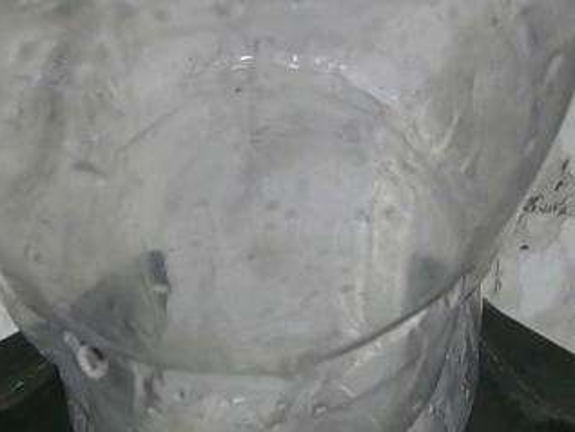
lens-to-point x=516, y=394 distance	79 millimeters
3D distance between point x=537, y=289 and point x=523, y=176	43 millimeters
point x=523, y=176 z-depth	249 millimeters
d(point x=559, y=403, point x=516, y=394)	7 millimeters
